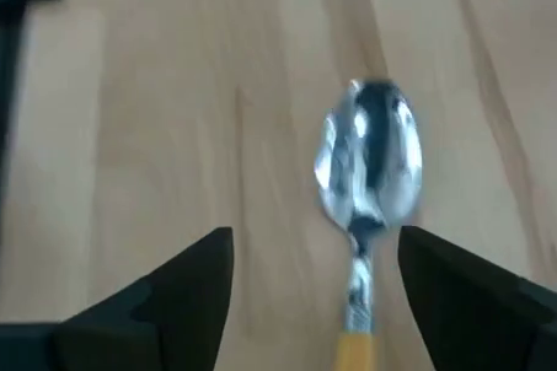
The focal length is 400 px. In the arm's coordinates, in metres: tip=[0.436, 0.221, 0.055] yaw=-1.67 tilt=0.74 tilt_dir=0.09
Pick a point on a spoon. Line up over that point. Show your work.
Spoon: at (368, 161)
Spot straight below the gripper: (323, 265)
Error right in the image: about 0.019 m
Error up in the image: about 0.037 m
Image right, in the arm's axes = (cos(yaw), sin(yaw)) = (cos(-1.67), sin(-1.67)) = (-0.099, -0.995)
Image up, in the arm's axes = (-sin(yaw), cos(yaw)) = (0.995, -0.099)
Move = error right * image right + error up * image up = 0.019 * (-0.099, -0.995) + 0.037 * (0.995, -0.099) = (0.035, -0.023) m
New position = tip + move = (0.436, 0.221) + (0.035, -0.023) = (0.471, 0.198) m
Length of the move = sqrt(0.035^2 + (-0.023)^2) = 0.042 m
Lined up already (within 0.02 m)? 0.042 >= 0.02, so no
